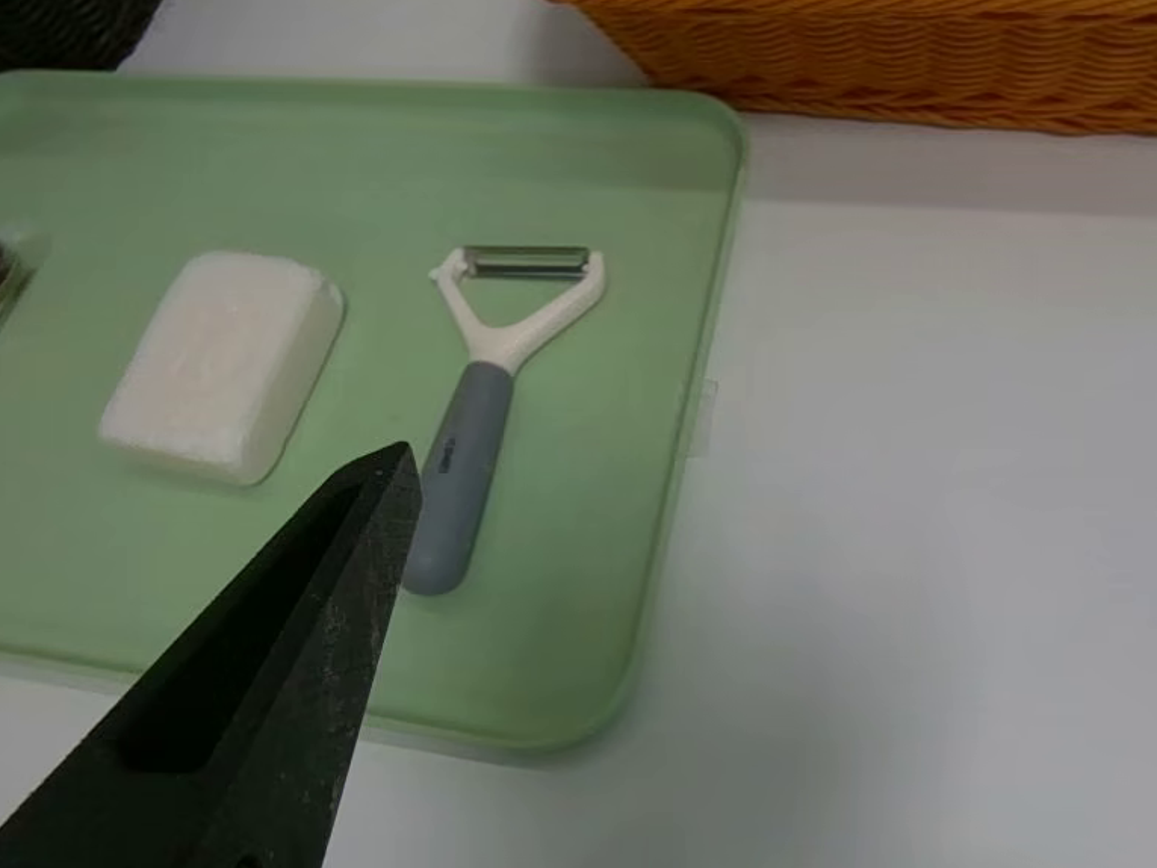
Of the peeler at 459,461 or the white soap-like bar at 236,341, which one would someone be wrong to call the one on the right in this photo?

the white soap-like bar

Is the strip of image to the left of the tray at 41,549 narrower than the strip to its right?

yes

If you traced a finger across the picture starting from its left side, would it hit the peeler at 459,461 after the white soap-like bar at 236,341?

yes

